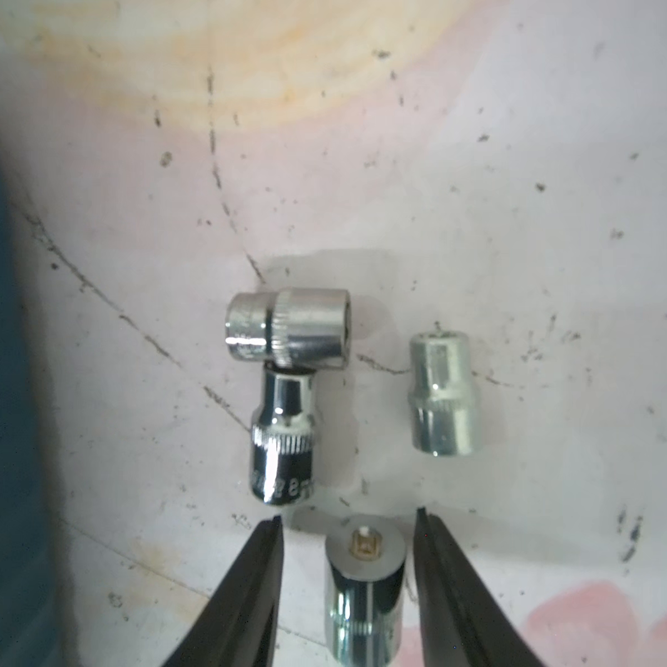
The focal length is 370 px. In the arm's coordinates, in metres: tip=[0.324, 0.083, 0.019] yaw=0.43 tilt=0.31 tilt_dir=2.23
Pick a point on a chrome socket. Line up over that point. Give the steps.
Chrome socket: at (364, 590)
Going straight down, the gripper lands at: (346, 539)
Offset right in the image ~ 0.005 m
Offset up in the image ~ -0.003 m
Image right, in the arm's axes = (cos(yaw), sin(yaw)) = (cos(0.43), sin(0.43)) = (0.909, 0.417)
Image up, in the arm's axes = (-sin(yaw), cos(yaw)) = (-0.417, 0.909)
Move = offset right * image right + offset up * image up = 0.005 * (0.909, 0.417) + (-0.003) * (-0.417, 0.909) = (0.006, -0.001) m
Goal = tip + move = (0.324, 0.083) + (0.006, -0.001) = (0.330, 0.082) m
Distance to move = sqrt(0.006**2 + (-0.001)**2) = 0.006 m
Lined up before the move (within 0.02 m)? 0.006 < 0.02, so yes
